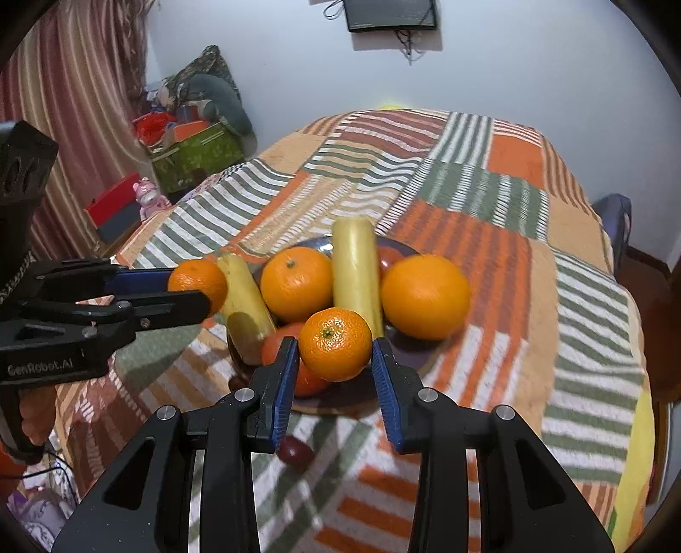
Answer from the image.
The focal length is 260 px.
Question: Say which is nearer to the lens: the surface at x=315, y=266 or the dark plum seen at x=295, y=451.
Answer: the dark plum seen at x=295, y=451

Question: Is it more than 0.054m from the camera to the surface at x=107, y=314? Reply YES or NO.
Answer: YES

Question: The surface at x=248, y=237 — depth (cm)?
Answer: 33.5cm

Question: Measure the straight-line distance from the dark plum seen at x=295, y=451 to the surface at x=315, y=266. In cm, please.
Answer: 13.6cm

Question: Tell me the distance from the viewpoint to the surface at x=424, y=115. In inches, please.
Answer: 18.8in

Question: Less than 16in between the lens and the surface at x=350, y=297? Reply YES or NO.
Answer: YES

